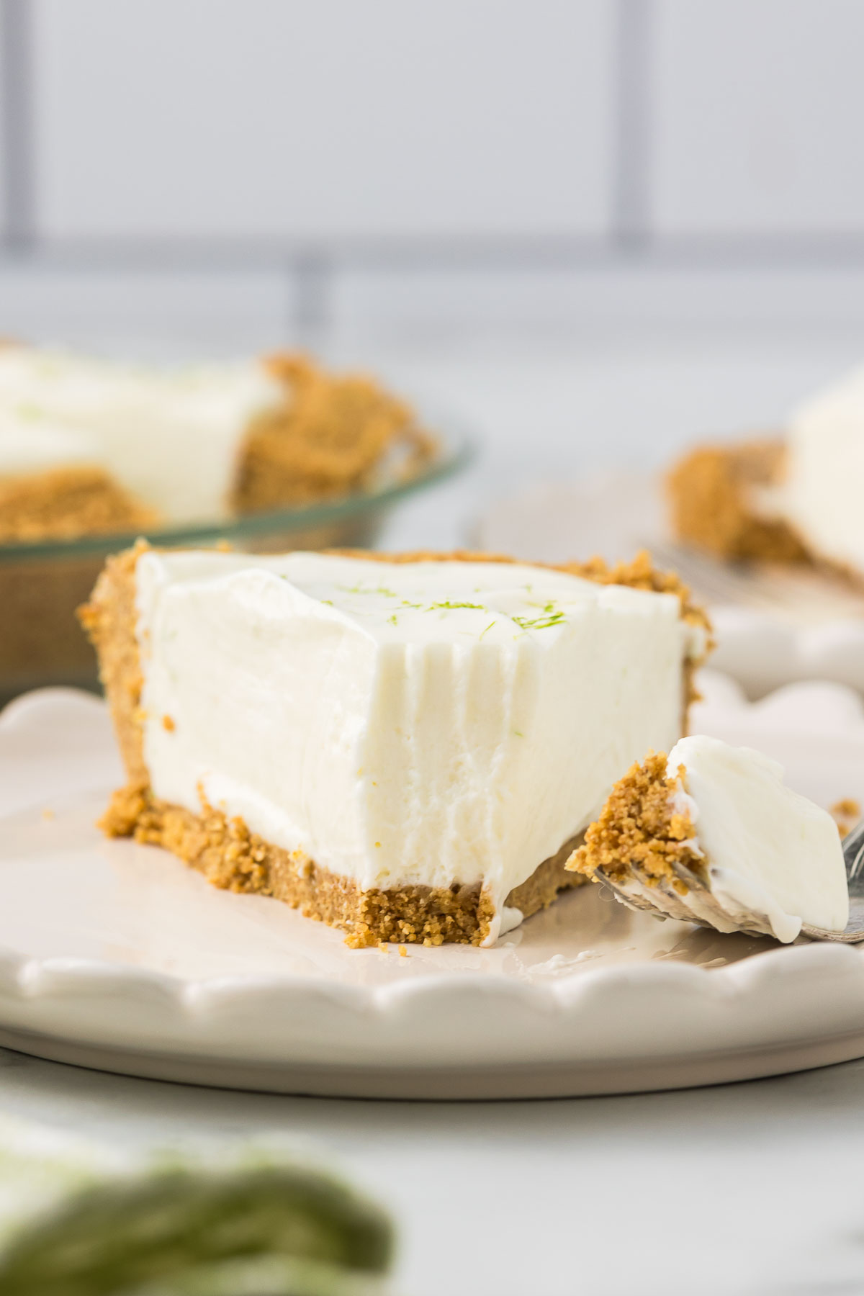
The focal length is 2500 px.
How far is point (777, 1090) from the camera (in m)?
0.34
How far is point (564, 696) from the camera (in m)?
0.39
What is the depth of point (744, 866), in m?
0.35
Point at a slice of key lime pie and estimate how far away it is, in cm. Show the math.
Position in the image: (384, 721)
Endpoints: (114, 721), (684, 721)
Size in pixels = 684 - 114 = 570 px
True size ≈ 9.0 cm
Depth = focal length · true size / size in pixels = 2500 · 9.0 / 570 = 39.5 cm
